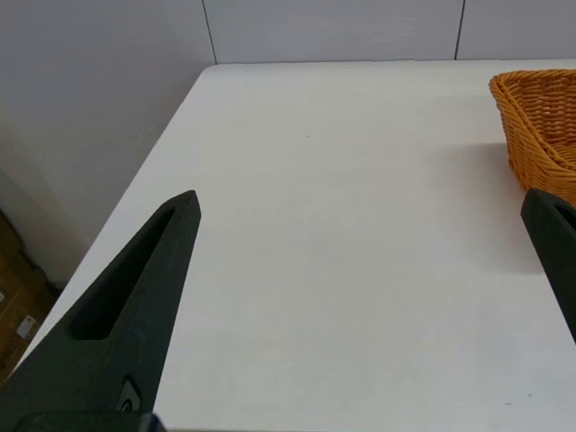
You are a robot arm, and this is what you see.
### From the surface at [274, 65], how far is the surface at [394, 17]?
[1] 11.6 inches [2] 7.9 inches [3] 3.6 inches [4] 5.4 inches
2

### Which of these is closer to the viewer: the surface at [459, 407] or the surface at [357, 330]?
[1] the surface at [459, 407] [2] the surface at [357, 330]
1

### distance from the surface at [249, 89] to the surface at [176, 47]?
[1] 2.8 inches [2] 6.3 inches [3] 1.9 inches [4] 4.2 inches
2

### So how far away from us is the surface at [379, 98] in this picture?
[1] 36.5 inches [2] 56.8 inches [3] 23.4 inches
3

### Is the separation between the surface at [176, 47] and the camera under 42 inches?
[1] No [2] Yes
2

